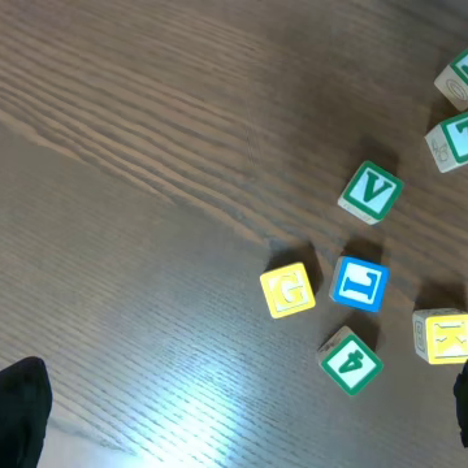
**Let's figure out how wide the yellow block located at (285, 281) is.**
Around 3 cm across.

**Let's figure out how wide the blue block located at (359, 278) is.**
Around 3 cm across.

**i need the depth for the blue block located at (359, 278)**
Depth: 27 cm.

